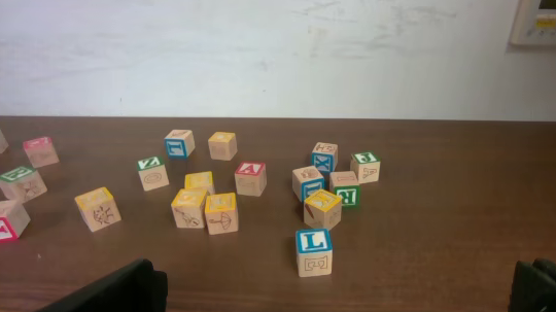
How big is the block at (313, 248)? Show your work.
Real size ≈ 4.1 cm
Opposite edges: (313, 230), (315, 275)
Apparent size = √((315 - 313)² + (275 - 230)²) = 45 px
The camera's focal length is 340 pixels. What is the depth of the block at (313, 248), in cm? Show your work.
Distance = focal length · real size / apparent size = 340 · 4.1 / 45 = 31.0 cm
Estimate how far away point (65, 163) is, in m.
0.48
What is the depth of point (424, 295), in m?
0.29
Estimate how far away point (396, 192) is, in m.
0.43
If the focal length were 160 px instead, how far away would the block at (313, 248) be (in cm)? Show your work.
Distance = focal length · real size / apparent size = 160 · 4.1 / 45 = 14.6 cm
